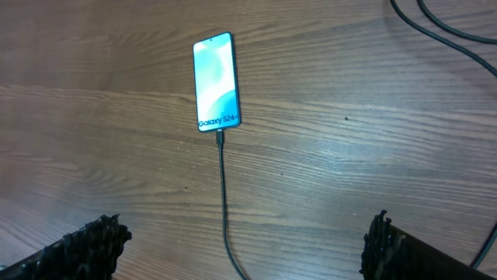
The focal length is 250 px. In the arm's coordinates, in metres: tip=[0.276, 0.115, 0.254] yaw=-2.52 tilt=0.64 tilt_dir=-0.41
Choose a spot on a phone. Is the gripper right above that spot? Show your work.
Phone: at (214, 65)
Going straight down, the gripper lands at: (317, 185)
Offset right in the image ~ -0.158 m
Offset up in the image ~ 0.190 m
Image right, in the arm's axes = (cos(yaw), sin(yaw)) = (cos(-2.52), sin(-2.52)) = (-0.813, -0.582)
Image up, in the arm's axes = (-sin(yaw), cos(yaw)) = (0.582, -0.813)
Move = offset right * image right + offset up * image up = -0.158 * (-0.813, -0.582) + 0.190 * (0.582, -0.813) = (0.239, -0.063) m
Target = tip + move = (0.276, 0.115) + (0.239, -0.063) = (0.515, 0.052) m
Distance to move = sqrt(0.239**2 + (-0.063)**2) = 0.247 m
Lined up (within 0.02 m)? 0.247 >= 0.02, so no
